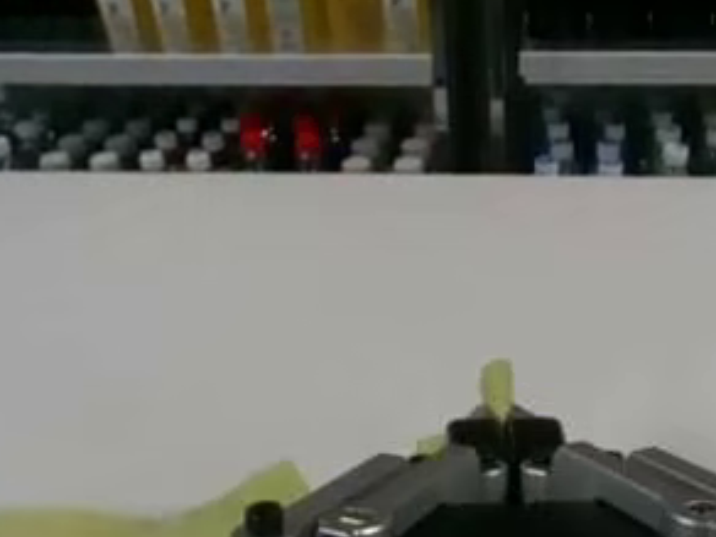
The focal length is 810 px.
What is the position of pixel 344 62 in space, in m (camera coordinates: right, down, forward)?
(-0.014, -0.254, 0.999)

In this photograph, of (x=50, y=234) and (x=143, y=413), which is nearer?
(x=143, y=413)

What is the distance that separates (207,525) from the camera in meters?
0.286

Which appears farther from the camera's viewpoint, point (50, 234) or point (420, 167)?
point (420, 167)

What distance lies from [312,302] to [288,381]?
0.201 feet

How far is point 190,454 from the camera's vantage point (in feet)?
1.046

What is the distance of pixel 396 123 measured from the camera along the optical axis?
121.1 centimetres

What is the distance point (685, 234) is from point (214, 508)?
28.0cm

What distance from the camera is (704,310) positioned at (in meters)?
0.358

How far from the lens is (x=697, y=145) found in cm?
103.3

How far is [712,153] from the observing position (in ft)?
3.242

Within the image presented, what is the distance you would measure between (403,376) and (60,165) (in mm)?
967

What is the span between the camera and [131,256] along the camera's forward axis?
0.462 m

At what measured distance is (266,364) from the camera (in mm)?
362

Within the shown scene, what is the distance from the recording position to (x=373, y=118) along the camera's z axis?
1211 mm

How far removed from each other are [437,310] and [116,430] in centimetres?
14.7

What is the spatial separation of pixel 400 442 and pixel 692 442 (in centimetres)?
11.1

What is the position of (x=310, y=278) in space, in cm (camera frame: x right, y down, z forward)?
(-2.3, 0.5, 42.2)

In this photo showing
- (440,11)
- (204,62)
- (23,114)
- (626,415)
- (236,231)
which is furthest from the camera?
(23,114)

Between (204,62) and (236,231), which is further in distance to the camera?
(204,62)

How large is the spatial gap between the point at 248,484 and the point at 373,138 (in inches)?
35.60

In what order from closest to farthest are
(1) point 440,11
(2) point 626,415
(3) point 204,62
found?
(2) point 626,415 < (1) point 440,11 < (3) point 204,62

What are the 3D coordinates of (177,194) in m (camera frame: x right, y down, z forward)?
(-0.110, -0.046, 0.525)
